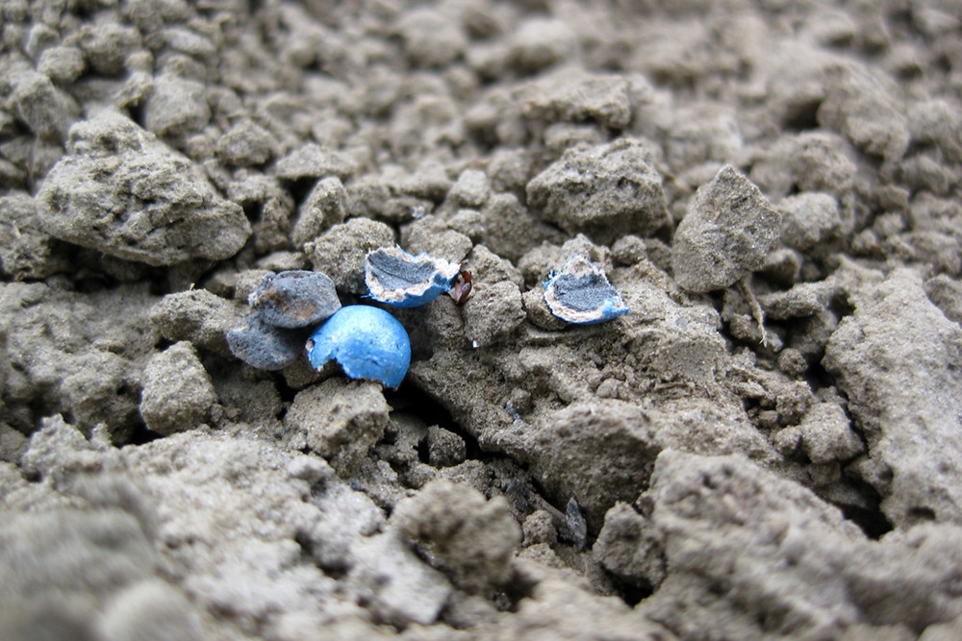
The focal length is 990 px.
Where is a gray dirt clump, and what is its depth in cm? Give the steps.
Location: (137, 198)
Edge pixels: (54, 167), (244, 240)
Size in the image = √((244 − 54)² + (240 − 167)²) = 204 px
Real size ≈ 1.2 cm
Depth = focal length × real size / size in the image = 990 × 1.2 / 204 = 5.8 cm
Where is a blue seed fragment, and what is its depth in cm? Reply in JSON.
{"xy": [363, 345], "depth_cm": 5.2}
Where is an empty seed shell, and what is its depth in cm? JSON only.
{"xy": [407, 277], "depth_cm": 5.6}
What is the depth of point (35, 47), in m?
0.064
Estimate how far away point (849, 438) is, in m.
0.052
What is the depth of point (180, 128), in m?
0.062
